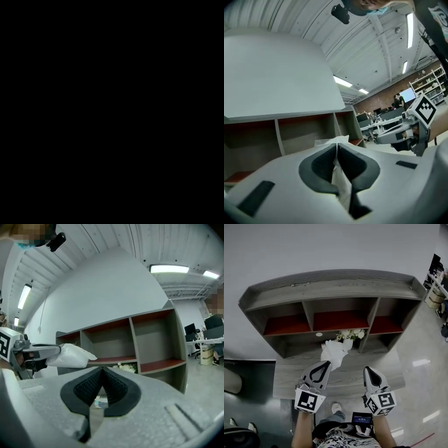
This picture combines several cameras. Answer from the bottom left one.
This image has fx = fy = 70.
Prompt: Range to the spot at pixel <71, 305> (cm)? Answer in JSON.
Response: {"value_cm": 62.5}

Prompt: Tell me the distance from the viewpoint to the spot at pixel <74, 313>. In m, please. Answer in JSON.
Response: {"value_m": 0.593}

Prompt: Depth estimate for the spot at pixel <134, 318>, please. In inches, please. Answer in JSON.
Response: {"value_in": 13.5}

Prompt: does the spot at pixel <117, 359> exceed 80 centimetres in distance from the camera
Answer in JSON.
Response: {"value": false}

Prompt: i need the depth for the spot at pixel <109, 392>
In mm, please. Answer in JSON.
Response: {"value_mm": 83}

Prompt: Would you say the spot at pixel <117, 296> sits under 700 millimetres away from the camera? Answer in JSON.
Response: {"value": true}

